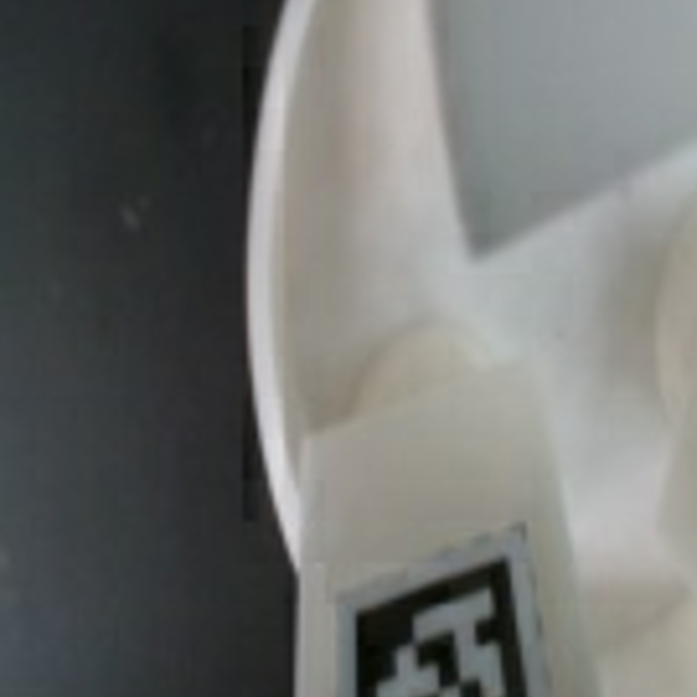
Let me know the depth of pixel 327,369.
13.5 centimeters
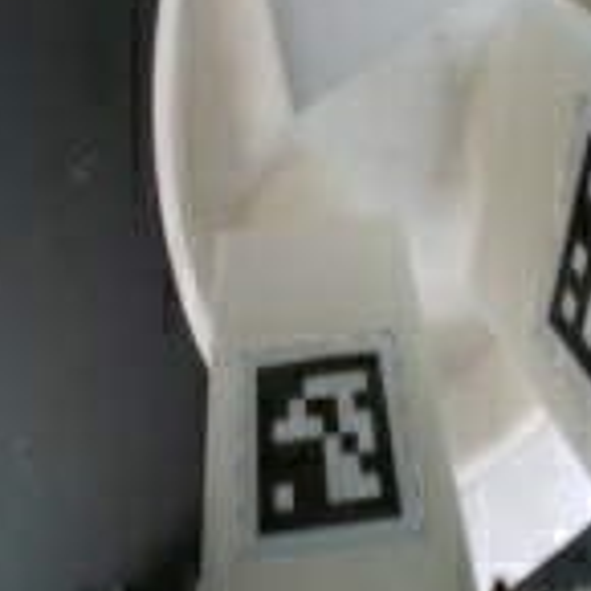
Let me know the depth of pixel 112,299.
16.3 centimeters
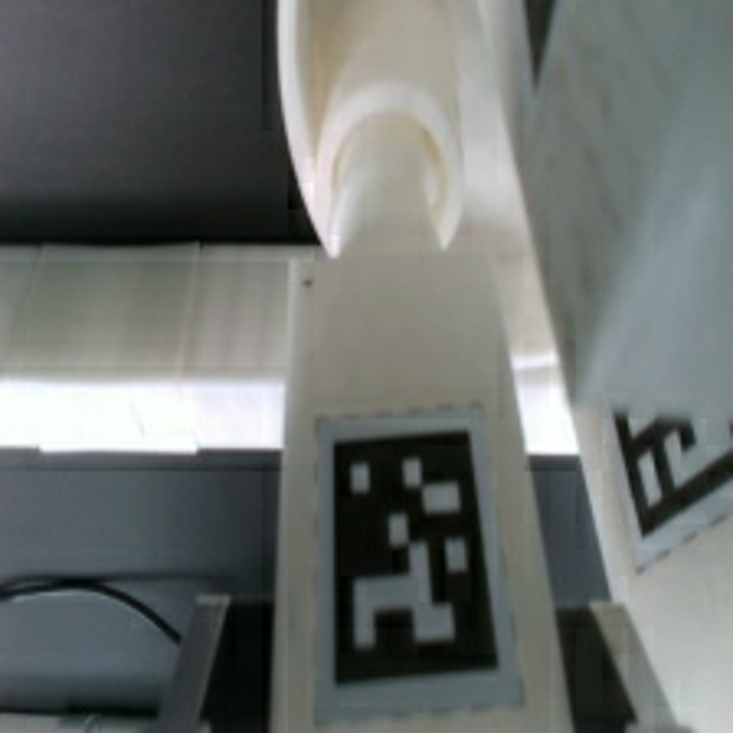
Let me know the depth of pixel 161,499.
24.3 centimeters
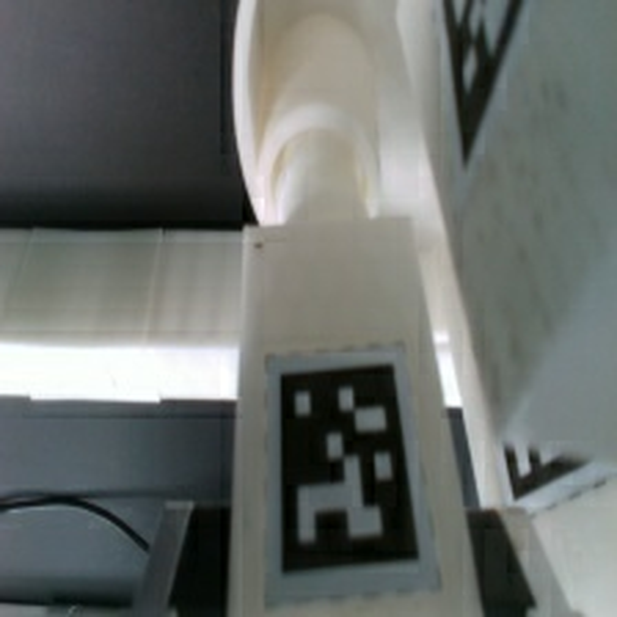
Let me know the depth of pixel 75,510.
29.9 centimeters
